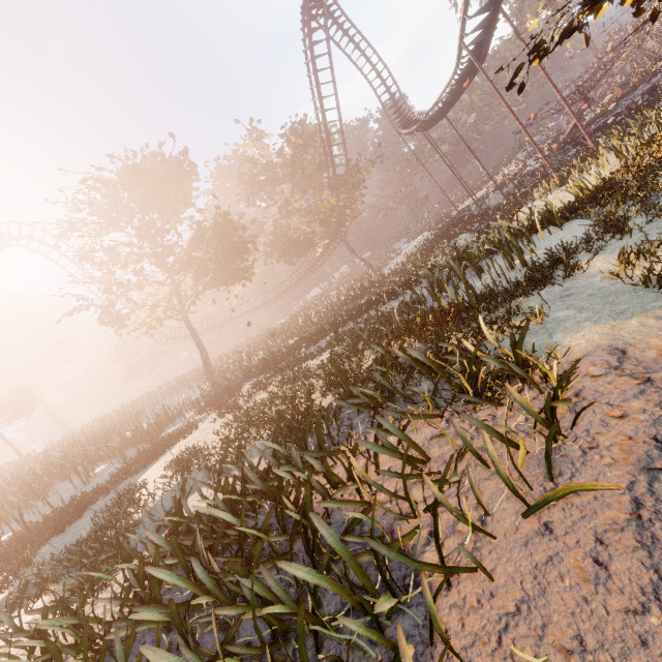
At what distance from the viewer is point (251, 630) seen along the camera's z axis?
9.59 ft

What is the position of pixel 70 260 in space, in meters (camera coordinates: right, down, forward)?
(-25.81, -7.03, 32.84)

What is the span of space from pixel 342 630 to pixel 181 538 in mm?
2910

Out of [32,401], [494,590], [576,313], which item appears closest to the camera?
[494,590]

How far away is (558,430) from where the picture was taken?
288 cm

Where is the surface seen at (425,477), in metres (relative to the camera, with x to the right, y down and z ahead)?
(0.74, 1.15, 2.59)

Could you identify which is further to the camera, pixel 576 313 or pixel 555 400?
pixel 576 313

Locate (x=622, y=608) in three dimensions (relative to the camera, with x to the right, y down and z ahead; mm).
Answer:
(1490, 1421, 1693)

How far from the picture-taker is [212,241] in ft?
63.6

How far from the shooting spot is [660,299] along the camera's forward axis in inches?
167

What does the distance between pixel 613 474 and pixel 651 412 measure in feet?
2.63

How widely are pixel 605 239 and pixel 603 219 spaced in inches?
46.3

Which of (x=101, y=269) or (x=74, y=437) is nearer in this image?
(x=101, y=269)

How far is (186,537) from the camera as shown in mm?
4746

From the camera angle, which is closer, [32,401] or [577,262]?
[577,262]

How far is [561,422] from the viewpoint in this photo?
314 centimetres

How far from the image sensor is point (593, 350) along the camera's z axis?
3.99 meters

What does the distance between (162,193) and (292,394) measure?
54.7ft

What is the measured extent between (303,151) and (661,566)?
1624 inches

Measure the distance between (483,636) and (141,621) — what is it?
3449mm

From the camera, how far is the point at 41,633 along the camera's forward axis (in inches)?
140

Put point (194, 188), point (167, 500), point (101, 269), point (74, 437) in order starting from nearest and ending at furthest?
point (167, 500), point (101, 269), point (194, 188), point (74, 437)

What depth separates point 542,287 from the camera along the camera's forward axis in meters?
6.66
